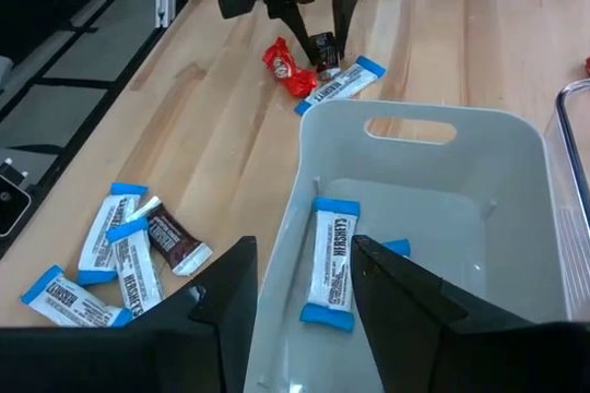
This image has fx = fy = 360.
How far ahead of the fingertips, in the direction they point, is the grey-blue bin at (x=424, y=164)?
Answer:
In the gripper's forward direction, the gap from the tips to the grey-blue bin at (x=424, y=164) measures 14.9 cm.
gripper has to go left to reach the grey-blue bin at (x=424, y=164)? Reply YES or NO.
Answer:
NO
